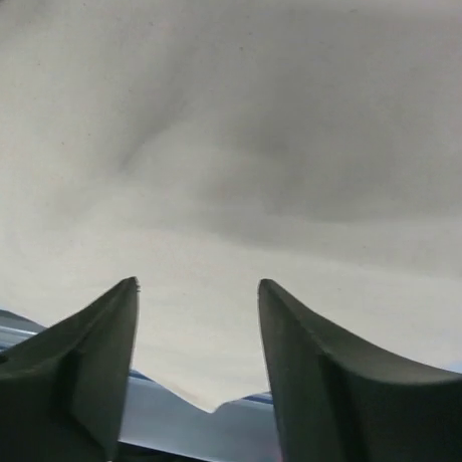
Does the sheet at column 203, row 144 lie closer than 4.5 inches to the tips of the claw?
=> Yes.
